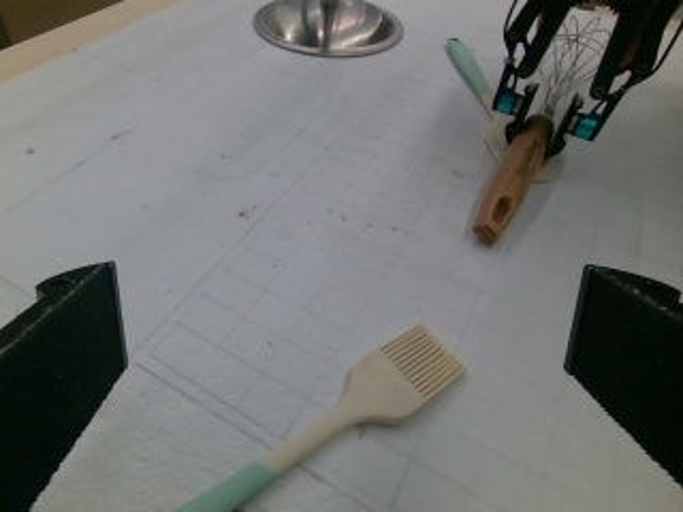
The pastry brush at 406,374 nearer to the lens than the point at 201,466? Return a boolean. False
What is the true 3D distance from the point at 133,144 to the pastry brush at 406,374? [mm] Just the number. 234
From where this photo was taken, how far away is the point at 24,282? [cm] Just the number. 21.8
